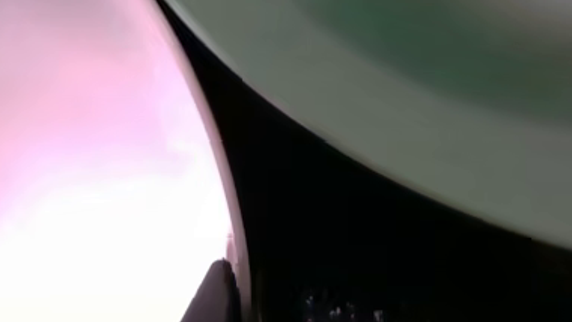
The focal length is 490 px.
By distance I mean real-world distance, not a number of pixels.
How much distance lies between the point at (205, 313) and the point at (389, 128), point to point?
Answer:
Just about 4cm.
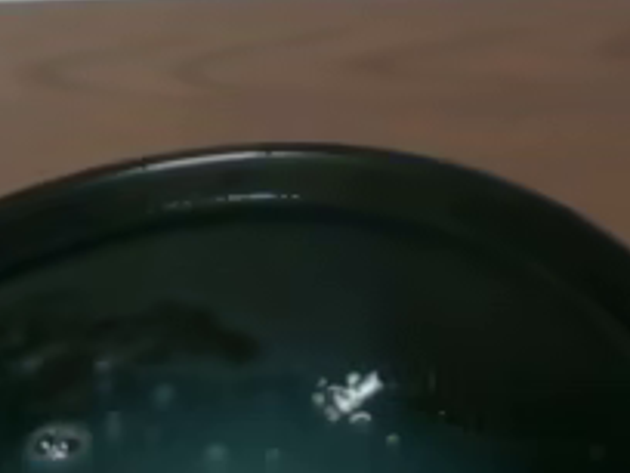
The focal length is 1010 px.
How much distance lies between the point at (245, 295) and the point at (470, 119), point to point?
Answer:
Just about 15cm.
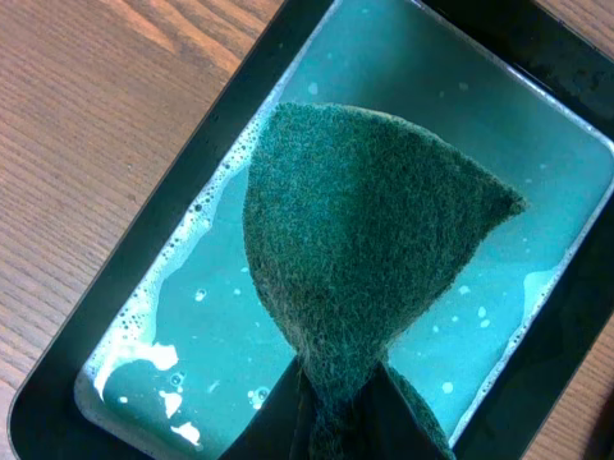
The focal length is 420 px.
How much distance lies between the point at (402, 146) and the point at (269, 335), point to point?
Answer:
Just about 14cm.
